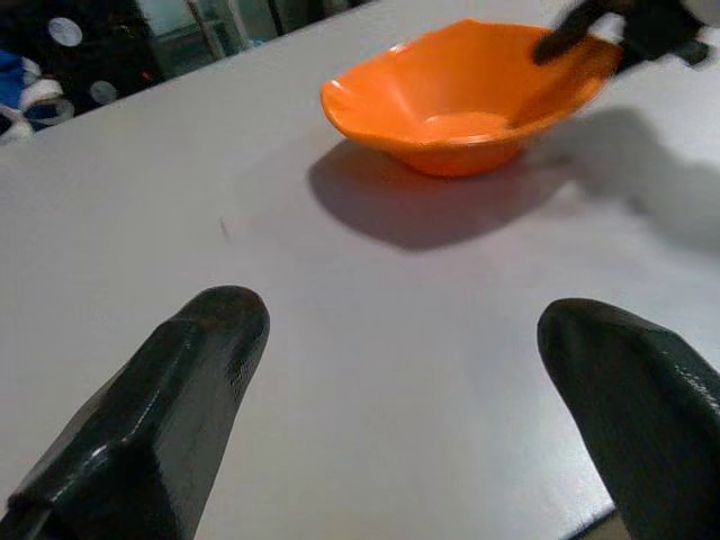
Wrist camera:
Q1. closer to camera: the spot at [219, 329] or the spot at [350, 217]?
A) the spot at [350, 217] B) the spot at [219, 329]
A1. B

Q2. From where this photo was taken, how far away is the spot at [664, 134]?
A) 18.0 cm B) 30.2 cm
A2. B

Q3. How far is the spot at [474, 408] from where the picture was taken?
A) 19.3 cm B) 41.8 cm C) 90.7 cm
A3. A

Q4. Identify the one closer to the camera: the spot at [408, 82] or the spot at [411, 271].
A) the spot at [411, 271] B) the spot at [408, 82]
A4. A

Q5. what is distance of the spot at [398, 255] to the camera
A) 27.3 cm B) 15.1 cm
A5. A

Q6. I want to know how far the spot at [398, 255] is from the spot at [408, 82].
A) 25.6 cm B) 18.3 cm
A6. B

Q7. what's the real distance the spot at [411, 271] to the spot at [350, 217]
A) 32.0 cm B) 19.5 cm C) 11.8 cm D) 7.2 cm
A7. D

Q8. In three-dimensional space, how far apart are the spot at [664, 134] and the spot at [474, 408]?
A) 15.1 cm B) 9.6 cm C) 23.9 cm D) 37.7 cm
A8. C

